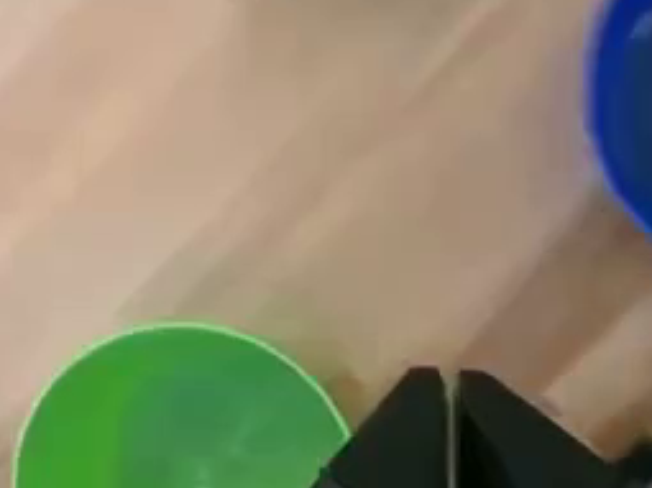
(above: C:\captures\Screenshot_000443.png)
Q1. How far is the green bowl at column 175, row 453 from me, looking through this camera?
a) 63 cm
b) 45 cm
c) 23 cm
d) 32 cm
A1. d

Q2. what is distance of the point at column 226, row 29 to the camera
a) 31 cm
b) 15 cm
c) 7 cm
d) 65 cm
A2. a

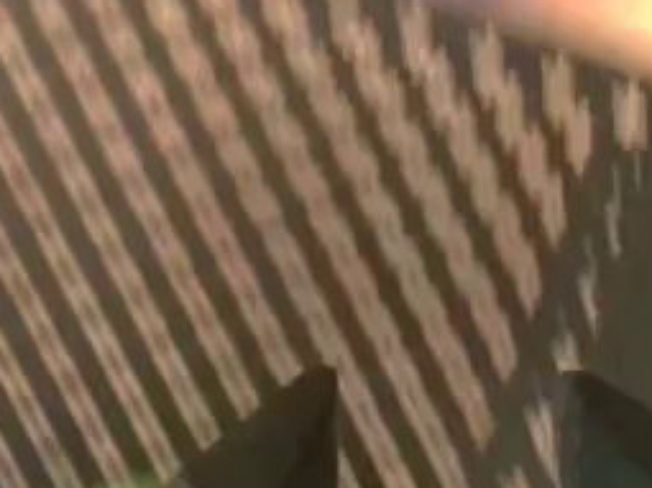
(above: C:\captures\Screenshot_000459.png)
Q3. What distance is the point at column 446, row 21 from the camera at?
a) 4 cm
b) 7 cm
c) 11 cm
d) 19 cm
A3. d

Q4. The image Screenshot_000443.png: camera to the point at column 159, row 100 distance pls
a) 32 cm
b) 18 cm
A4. a

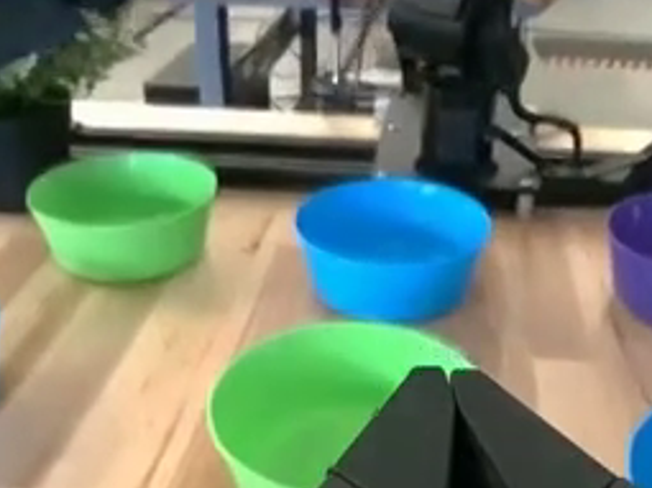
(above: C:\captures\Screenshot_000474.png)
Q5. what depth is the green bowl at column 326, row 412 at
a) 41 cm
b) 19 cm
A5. a

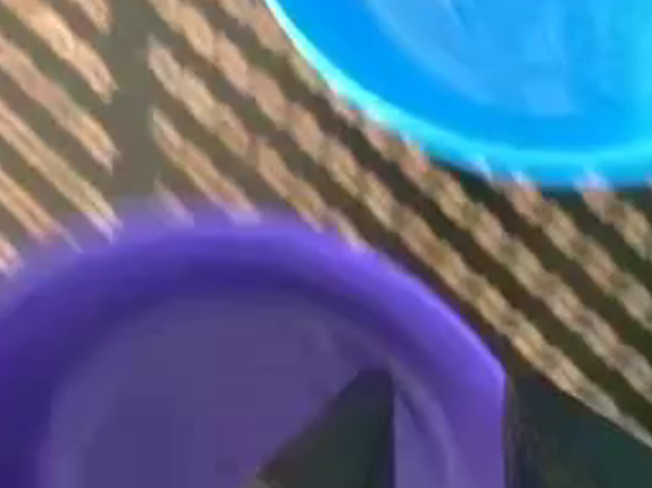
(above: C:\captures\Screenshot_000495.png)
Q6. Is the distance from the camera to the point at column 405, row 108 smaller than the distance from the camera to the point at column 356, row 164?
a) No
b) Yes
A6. b

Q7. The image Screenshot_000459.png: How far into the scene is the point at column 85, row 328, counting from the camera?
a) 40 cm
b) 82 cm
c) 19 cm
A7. c

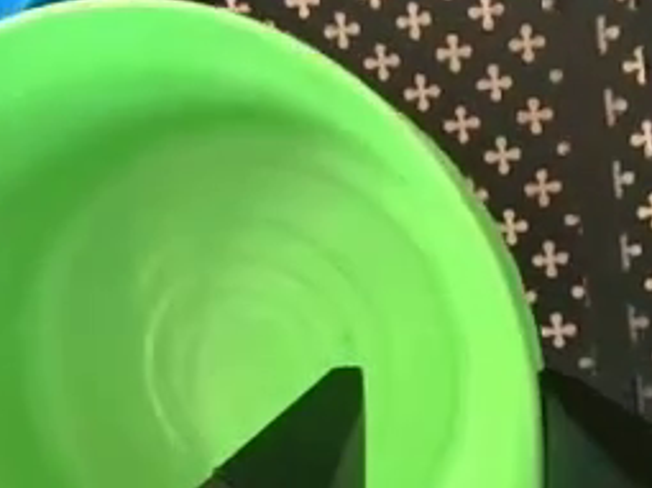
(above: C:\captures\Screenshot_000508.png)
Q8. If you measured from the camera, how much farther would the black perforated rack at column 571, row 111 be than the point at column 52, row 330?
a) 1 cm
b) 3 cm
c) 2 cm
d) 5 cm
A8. b

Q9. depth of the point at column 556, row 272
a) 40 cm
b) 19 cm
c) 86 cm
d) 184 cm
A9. b

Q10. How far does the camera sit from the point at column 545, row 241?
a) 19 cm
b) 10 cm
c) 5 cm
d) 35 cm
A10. a

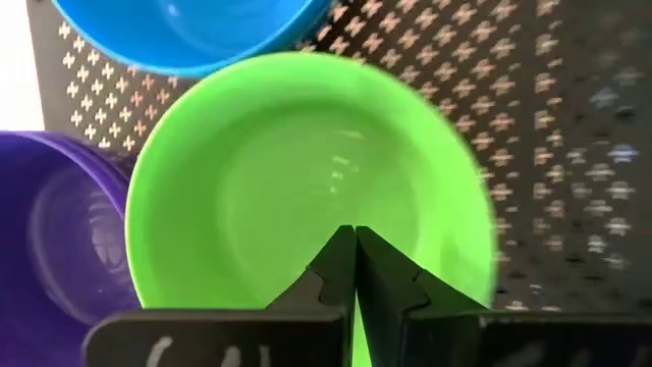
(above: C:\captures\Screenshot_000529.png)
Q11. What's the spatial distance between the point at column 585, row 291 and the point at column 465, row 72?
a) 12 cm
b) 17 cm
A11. a

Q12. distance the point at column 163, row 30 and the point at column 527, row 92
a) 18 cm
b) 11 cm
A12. a

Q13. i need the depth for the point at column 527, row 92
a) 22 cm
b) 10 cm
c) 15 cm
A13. c

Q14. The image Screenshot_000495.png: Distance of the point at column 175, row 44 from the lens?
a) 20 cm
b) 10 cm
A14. a

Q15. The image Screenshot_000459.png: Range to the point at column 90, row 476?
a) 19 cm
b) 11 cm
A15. a

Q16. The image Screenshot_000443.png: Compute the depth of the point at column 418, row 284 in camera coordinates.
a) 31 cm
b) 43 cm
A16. a

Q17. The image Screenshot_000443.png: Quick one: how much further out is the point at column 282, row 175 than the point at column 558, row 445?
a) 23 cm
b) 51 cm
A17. a

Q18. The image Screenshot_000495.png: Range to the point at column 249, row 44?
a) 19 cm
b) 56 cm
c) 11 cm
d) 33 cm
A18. a

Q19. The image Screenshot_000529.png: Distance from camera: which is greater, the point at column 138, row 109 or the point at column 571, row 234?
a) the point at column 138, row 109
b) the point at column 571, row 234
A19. a

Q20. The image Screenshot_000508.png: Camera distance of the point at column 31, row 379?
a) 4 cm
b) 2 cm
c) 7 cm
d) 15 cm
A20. d

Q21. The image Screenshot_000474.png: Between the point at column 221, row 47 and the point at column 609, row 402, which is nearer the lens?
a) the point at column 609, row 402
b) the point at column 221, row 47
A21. a

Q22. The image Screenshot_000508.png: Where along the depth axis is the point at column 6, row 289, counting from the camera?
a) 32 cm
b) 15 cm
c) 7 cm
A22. b

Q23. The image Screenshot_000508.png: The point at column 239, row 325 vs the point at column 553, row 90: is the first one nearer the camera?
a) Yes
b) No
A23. a

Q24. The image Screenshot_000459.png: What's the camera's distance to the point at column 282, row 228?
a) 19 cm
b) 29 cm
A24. a

